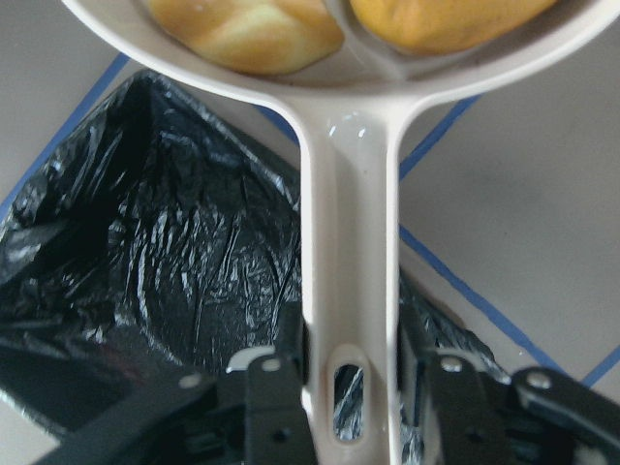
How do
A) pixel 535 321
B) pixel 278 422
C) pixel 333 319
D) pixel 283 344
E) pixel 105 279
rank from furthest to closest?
1. pixel 105 279
2. pixel 535 321
3. pixel 333 319
4. pixel 283 344
5. pixel 278 422

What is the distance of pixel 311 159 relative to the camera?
0.461 ft

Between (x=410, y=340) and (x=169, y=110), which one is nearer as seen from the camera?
(x=410, y=340)

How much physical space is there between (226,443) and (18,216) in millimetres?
362

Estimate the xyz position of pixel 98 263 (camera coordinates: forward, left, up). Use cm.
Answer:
(40.0, 19.3, -2.9)

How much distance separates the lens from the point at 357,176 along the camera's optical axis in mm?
142

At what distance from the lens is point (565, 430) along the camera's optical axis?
0.095 m

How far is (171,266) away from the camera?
0.394m

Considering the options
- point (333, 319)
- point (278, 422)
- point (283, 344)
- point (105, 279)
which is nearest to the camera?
point (278, 422)

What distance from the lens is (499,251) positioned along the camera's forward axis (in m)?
0.375

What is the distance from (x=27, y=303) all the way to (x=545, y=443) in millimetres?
415

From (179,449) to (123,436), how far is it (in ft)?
0.055

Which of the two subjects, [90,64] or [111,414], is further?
[90,64]

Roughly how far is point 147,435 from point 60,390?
0.360m

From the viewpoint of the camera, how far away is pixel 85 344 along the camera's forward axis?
15.62 inches

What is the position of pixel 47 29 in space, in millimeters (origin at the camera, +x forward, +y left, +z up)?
(401, 239, 182)

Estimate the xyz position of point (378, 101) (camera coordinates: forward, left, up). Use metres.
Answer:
(0.141, -0.020, 0.041)

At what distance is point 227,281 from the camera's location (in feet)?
1.271

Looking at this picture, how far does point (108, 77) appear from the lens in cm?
39.9

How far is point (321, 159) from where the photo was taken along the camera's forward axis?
142mm

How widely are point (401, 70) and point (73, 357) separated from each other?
377 millimetres

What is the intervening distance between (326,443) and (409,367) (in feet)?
0.145

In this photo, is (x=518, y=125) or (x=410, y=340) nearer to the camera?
(x=410, y=340)
